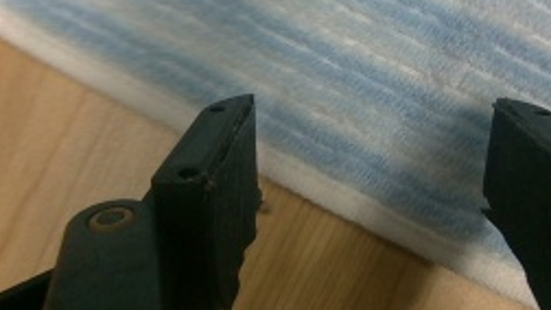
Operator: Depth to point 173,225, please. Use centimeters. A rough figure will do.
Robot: 7 cm, roughly.
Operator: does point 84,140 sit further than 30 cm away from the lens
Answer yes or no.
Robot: No
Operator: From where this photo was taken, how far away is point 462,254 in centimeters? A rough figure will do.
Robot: 12 cm.
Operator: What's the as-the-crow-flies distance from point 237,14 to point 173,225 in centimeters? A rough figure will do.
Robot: approx 6 cm
